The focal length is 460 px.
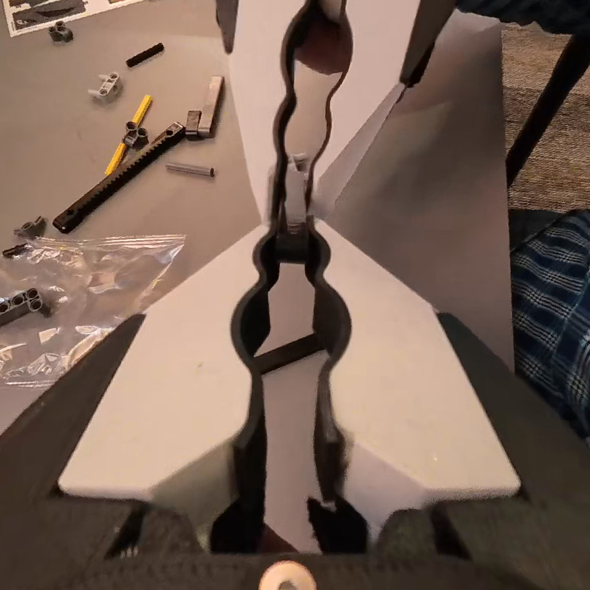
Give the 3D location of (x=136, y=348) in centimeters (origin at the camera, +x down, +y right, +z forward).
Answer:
(1.0, -3.0, 8.7)

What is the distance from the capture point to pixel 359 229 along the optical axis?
27.0 cm

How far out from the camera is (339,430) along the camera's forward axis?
7.2 cm

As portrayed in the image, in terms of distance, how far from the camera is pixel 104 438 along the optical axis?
7.1cm

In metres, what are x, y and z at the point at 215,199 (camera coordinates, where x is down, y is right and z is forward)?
(-0.060, -0.050, 0.282)

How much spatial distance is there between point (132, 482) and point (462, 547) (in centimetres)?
4.4

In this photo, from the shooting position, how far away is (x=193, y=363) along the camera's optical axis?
8.3 cm

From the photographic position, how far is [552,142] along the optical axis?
1204 millimetres

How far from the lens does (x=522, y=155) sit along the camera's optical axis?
2.219 ft

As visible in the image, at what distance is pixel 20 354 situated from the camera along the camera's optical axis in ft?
0.794

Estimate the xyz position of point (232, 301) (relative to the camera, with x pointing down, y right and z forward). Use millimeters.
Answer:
(1, -13, 98)

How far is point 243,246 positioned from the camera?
11.7 centimetres

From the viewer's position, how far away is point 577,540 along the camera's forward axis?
0.059 m
